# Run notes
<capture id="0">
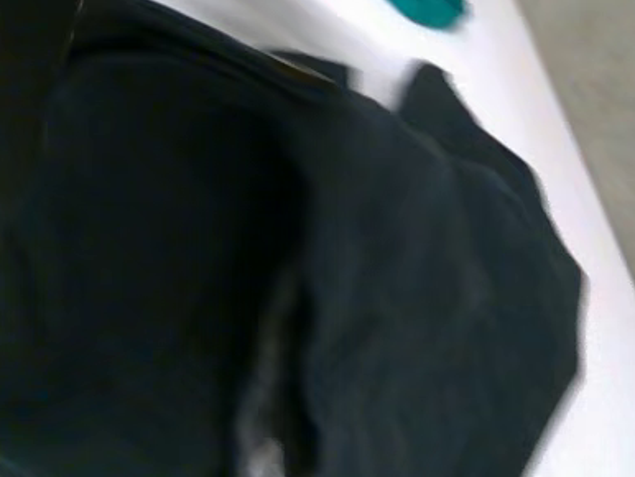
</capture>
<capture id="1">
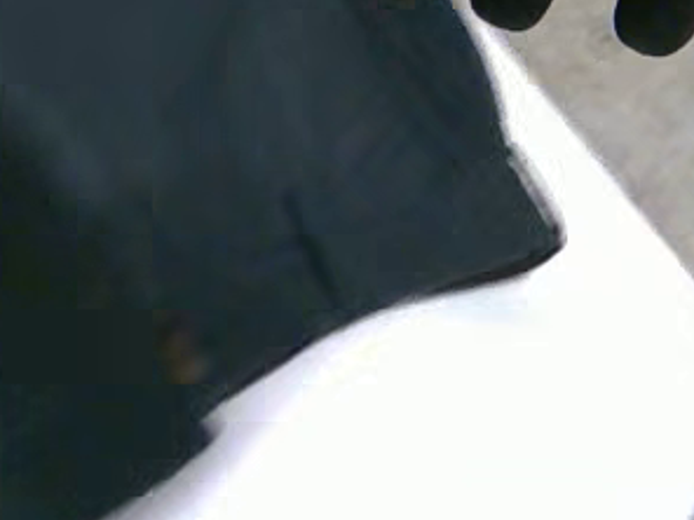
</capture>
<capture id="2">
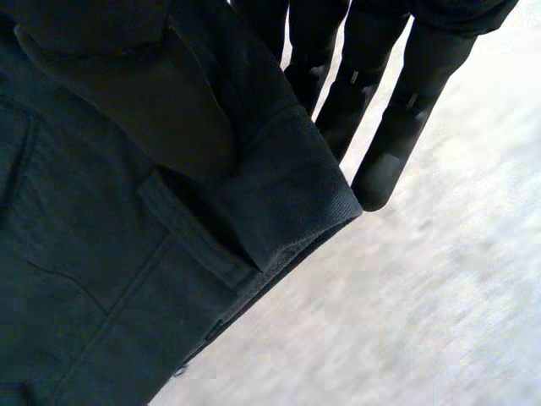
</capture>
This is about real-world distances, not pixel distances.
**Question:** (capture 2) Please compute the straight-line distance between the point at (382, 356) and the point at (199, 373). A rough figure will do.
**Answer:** Roughly 276 mm

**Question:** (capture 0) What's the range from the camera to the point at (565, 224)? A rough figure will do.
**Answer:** Roughly 661 mm

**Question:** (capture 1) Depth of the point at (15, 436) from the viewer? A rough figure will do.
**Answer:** Roughly 249 mm

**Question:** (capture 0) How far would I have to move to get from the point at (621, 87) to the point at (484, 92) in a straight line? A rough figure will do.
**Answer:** Roughly 266 mm

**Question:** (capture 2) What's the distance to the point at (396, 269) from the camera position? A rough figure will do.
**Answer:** Roughly 537 mm

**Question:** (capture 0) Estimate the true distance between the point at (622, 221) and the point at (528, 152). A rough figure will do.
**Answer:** Roughly 187 mm

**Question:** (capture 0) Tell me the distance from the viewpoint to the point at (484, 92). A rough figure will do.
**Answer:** Roughly 660 mm

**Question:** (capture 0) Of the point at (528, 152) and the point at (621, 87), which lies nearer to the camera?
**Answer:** The point at (528, 152)

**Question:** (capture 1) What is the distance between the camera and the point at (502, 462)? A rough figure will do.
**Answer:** Roughly 394 mm

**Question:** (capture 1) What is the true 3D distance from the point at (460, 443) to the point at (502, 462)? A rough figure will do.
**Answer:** Roughly 25 mm

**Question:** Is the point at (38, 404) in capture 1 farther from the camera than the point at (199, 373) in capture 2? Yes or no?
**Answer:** No

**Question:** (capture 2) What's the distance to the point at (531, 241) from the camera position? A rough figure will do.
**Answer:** Roughly 558 mm

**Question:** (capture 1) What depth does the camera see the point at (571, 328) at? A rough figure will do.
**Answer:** Roughly 502 mm

